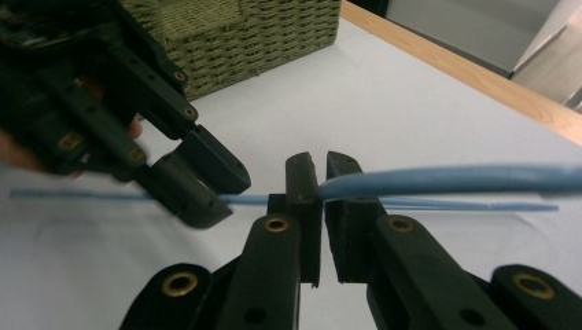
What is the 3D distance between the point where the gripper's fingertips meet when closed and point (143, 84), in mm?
99

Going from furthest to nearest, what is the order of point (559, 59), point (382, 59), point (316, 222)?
point (559, 59) → point (382, 59) → point (316, 222)

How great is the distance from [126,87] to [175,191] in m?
0.060

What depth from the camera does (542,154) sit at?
298 mm

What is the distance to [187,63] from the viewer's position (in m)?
0.301

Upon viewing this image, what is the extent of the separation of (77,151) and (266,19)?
266mm

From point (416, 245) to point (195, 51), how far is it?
296 mm

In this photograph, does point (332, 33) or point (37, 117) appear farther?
point (332, 33)

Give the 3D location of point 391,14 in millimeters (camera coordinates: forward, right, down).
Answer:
(1560, 533, -789)

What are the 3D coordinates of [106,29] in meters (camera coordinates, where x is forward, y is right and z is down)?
(0.140, -0.087, -0.064)

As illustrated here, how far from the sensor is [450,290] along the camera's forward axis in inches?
1.99

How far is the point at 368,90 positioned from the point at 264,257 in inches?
12.86

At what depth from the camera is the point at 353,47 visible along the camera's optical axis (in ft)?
1.356

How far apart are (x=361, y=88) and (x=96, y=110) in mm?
290

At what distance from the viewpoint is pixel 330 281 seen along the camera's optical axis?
0.691ft

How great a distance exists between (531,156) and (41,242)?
0.438 metres

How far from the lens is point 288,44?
14.45 inches

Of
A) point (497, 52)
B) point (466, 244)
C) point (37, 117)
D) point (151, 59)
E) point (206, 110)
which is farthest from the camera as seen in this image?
point (497, 52)

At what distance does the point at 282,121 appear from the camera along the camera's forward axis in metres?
0.313

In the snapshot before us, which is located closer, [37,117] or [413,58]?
[37,117]

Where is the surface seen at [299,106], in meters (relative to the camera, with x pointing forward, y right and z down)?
(0.330, 0.010, -0.064)

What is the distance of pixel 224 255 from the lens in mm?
220

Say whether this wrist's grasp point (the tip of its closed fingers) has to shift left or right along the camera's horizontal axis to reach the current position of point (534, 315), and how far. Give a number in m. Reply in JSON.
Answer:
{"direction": "right", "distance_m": 0.030}

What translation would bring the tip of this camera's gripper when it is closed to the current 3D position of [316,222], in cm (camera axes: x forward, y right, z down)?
(-3.1, -0.2, 0.9)

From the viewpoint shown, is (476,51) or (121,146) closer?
(121,146)

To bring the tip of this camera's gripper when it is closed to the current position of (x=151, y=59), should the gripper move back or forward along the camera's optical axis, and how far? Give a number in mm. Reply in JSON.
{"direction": "forward", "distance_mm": 46}

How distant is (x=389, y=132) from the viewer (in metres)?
0.309
